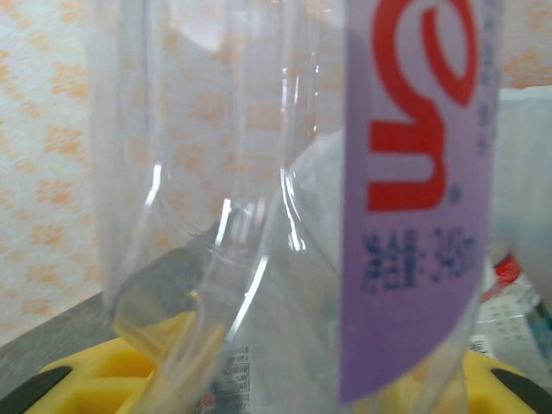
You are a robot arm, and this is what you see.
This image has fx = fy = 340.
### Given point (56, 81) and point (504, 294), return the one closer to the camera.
point (504, 294)

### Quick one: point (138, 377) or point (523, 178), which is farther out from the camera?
point (523, 178)

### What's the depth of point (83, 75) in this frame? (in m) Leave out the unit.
0.459

